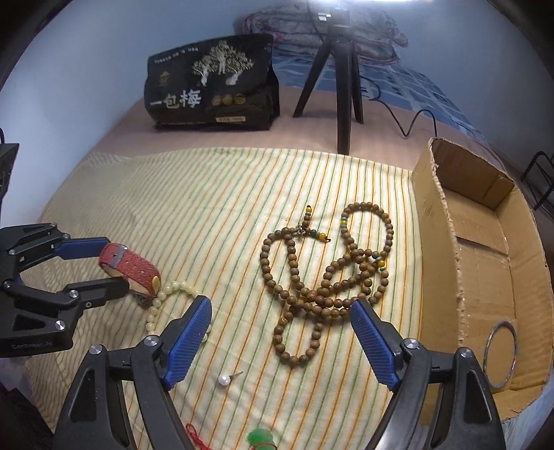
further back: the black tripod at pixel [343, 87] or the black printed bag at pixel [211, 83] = black printed bag
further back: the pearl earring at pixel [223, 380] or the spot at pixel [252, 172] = spot at pixel [252, 172]
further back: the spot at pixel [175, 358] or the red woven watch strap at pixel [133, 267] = red woven watch strap at pixel [133, 267]
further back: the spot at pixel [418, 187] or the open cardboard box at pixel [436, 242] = spot at pixel [418, 187]
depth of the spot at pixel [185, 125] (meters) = 0.299
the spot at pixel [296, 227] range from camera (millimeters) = 183
